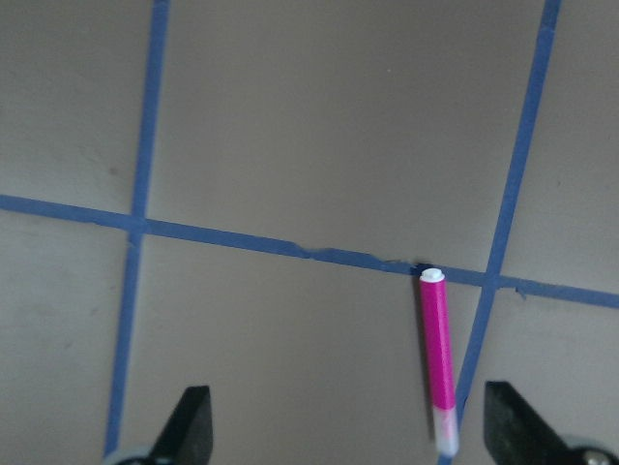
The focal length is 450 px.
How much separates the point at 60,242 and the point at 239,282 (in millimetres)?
121

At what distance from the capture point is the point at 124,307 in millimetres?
306

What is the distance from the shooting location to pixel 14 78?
27.9 centimetres

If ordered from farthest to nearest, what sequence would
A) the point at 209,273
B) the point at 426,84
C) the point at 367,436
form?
the point at 367,436, the point at 209,273, the point at 426,84

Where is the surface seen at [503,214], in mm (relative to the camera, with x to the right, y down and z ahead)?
(127, -12, 297)

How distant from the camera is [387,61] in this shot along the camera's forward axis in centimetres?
27.9

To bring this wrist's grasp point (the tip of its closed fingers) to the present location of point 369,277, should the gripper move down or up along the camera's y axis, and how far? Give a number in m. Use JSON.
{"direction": "up", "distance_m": 0.027}

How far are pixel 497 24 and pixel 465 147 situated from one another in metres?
0.076

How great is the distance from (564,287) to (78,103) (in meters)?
0.341

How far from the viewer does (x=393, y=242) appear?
11.81 inches

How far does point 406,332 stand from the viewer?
0.311 metres

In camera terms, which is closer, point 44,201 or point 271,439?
point 44,201

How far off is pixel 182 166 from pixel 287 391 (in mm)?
171

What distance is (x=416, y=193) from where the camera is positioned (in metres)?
0.294

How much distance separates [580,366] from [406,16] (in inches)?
10.47

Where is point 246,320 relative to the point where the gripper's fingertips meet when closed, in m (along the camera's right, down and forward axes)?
(-0.057, 0.002, 0.148)

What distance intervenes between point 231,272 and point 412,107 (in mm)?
159

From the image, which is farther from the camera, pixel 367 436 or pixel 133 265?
pixel 367 436

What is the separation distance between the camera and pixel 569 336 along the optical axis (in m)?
0.313

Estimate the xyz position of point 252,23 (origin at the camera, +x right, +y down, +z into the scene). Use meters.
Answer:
(-0.036, -0.127, 0.274)

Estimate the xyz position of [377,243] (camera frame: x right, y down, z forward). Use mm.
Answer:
(44, 7, 300)

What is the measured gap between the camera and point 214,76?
27.9cm

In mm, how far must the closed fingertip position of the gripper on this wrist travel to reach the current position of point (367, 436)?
189

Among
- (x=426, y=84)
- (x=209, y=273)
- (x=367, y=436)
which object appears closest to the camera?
(x=426, y=84)

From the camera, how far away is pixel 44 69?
0.278 meters

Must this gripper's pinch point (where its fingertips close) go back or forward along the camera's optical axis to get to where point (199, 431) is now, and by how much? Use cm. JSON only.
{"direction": "back", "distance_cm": 3.0}

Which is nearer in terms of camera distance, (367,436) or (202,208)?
(202,208)
